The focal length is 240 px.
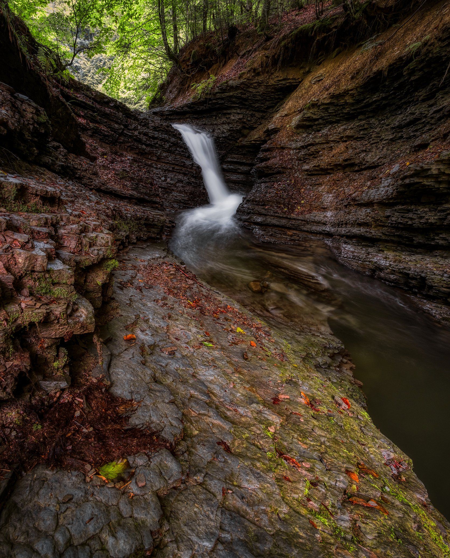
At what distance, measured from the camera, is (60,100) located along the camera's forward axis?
722cm

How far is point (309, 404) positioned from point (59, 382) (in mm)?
2752

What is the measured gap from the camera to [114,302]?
11.3 ft

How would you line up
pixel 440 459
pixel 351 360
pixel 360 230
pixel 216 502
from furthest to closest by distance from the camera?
pixel 360 230 > pixel 351 360 > pixel 440 459 > pixel 216 502

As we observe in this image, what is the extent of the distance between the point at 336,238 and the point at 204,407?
8441 millimetres

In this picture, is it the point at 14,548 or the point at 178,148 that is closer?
the point at 14,548

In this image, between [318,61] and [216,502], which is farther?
[318,61]

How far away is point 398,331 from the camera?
6.21m

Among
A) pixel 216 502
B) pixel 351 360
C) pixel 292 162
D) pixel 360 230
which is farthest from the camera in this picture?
pixel 292 162

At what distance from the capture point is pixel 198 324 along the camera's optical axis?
3982 mm

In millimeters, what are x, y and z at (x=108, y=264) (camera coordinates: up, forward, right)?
(188, 3096, -1535)

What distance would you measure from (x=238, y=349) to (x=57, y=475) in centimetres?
259

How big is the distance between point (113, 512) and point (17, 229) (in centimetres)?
265

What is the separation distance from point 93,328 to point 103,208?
5176mm

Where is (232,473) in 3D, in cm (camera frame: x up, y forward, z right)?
(-157, 189, 6)

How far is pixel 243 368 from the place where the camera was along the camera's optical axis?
328 cm

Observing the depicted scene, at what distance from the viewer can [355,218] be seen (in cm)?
851

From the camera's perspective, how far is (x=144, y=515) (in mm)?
1471

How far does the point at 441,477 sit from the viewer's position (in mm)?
3279

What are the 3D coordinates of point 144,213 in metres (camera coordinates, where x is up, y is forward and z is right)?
(2.24, 8.07, -2.75)

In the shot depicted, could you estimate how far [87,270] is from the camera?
9.49 feet

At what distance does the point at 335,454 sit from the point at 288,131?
12745 mm

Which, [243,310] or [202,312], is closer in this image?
[202,312]
